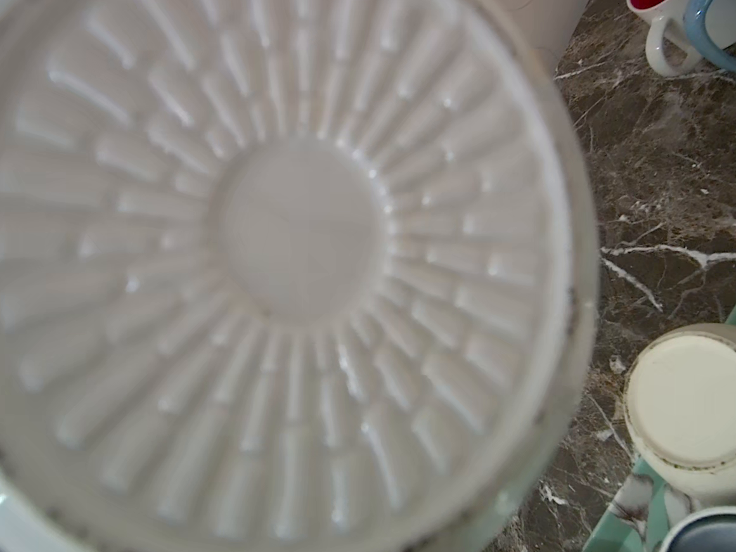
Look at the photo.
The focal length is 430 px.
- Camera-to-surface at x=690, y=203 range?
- Roughly 37 centimeters
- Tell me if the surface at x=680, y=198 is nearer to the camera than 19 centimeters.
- No
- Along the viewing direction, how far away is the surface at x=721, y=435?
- Roughly 21 centimeters
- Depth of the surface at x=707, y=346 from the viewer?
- Roughly 23 centimeters
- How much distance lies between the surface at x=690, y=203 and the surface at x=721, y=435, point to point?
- Roughly 22 centimeters
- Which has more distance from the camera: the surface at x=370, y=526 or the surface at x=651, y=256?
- The surface at x=651, y=256
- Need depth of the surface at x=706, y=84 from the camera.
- Roughly 39 centimeters
